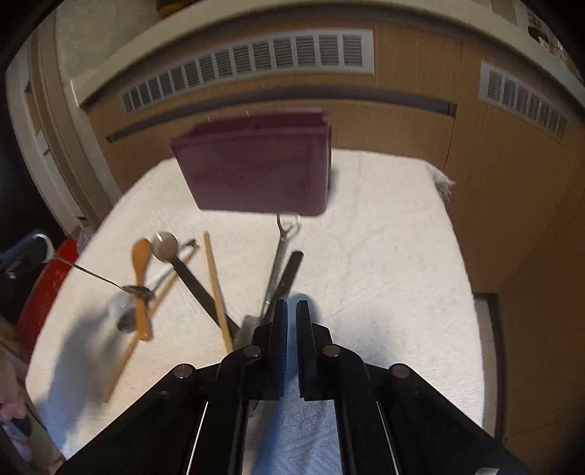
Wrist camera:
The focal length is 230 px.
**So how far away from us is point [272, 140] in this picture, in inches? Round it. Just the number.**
8

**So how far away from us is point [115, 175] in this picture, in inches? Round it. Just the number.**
22

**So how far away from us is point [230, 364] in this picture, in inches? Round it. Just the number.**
3

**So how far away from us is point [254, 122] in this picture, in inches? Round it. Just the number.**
10

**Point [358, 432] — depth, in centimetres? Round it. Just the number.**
4

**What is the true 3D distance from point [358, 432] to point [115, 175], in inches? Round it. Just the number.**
34

